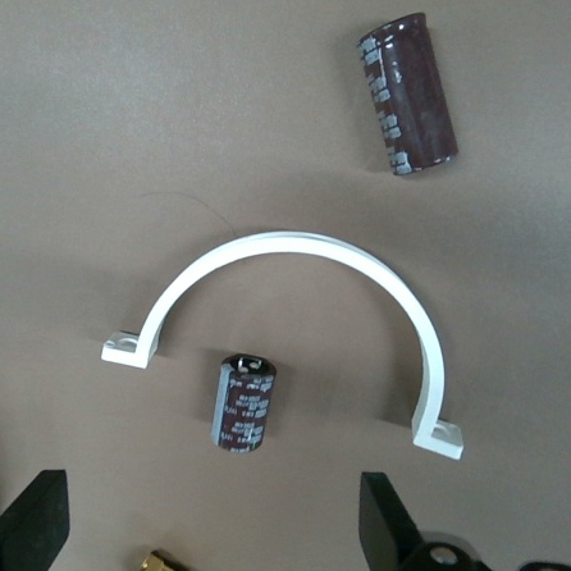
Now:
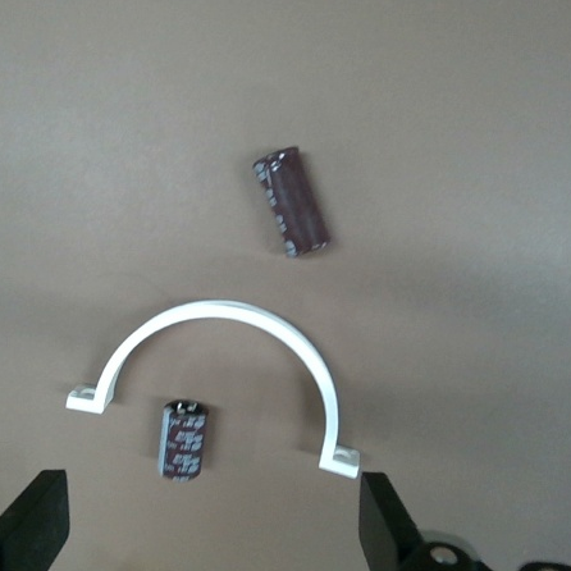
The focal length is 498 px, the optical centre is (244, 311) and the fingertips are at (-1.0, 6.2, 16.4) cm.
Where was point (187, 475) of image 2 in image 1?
[248, 446]
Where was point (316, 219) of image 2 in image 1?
[443, 122]
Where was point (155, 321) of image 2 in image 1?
[212, 257]
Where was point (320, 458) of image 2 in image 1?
[416, 434]
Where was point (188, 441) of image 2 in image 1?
[252, 406]
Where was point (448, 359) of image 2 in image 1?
out of view
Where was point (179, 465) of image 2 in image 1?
[239, 435]
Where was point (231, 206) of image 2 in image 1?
[319, 104]
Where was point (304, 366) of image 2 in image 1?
[401, 319]
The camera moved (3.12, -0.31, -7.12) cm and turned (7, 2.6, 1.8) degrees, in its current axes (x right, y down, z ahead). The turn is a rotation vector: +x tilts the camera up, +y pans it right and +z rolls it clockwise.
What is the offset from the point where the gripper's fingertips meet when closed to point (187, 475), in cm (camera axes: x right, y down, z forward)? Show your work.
In image 1: (248, 446)
Lens distortion: small
Without the rotation = (248, 446) rotated by (-7, -2.6, -1.8) degrees = (230, 514)
Shift in x = 230 − 187 = 43 px
Pixels from centre = 230 − 244 = -14 px
Depth = (focal length × move right − pixels from centre × move ahead) / shift = (498 × 3.12 − (-14) × (-7.12)) / 43 = (1553.76 − 99.68) / 43 = 1454.08 / 43 = 33.8 cm
Right of the camera = (x − centre x) × depth / focal length = (187 − 244) × 33.8 / 498 = -3.9 cm
Down from the camera = (y − centre y) × depth / focal length = (475 − 311) × 33.8 / 498 = 11.1 cm
From the fingertips = (right, down, depth) − fingertips = (-3.9, 11.1, 33.8) − (-1.0, 6.2, 16.4) = (-2.9, 4.9, 17.4) cm
Would the fingertips close on that exact spot? no
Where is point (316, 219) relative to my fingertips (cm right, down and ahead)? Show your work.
In image 1: (443, 122)
Lens distortion: small
Without the rotation = (443, 122) rotated by (-7, -2.6, -1.8) degrees = (406, 186)
Shift in x = 406 − 316 = 90 px
Pixels from centre = 406 − 244 = 162 px
Depth = (focal length × move right − pixels from centre × move ahead) / shift = (498 × 3.12 − 162 × (-7.12)) / 90 = (1553.76 − (-1153.44)) / 90 = 2707.2 / 90 = 30.1 cm
Right of the camera = (x − centre x) × depth / focal length = (316 − 244) × 30.1 / 498 = 4.4 cm
Down from the camera = (y − centre y) × depth / focal length = (219 − 311) × 30.1 / 498 = -5.6 cm
From the fingertips = (right, down, depth) − fingertips = (4.4, -5.6, 30.1) − (-1.0, 6.2, 16.4) = (5.4, -11.8, 13.7) cm
Would the fingertips close on that exact spot? no
